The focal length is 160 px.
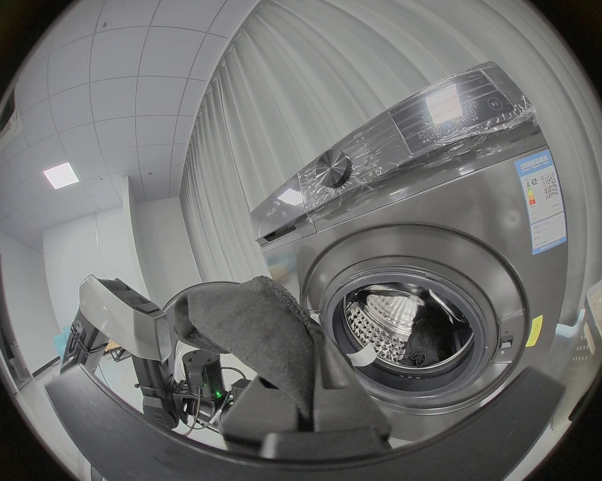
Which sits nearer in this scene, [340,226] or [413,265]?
[413,265]

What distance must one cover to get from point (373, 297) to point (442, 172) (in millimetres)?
552

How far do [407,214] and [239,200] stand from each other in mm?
1335

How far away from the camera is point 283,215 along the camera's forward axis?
344 millimetres

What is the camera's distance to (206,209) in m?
2.04

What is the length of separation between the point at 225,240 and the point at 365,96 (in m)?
1.74

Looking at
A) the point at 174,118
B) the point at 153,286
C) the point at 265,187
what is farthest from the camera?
the point at 153,286

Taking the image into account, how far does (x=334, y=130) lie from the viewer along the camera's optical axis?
0.66 m

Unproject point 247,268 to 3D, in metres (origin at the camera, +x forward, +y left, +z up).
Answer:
(1.442, 0.495, -0.253)

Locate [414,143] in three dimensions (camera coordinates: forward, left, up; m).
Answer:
(0.155, -0.137, 0.118)

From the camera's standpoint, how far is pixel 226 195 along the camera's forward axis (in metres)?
1.48

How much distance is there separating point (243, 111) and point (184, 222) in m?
3.48

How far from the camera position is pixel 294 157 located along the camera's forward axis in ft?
2.74

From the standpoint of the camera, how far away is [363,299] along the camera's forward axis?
63.2cm

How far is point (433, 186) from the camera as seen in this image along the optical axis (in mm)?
158

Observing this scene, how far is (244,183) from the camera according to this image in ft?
3.89

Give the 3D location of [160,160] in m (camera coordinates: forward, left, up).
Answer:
(2.383, 2.775, 1.576)

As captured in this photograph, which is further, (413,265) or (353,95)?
(353,95)

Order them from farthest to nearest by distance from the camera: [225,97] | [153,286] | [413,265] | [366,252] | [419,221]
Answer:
[153,286]
[225,97]
[366,252]
[413,265]
[419,221]

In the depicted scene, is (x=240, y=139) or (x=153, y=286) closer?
(x=240, y=139)

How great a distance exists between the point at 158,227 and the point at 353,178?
449.7cm

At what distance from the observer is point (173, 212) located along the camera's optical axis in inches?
134.31

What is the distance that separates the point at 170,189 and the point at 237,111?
362.0cm
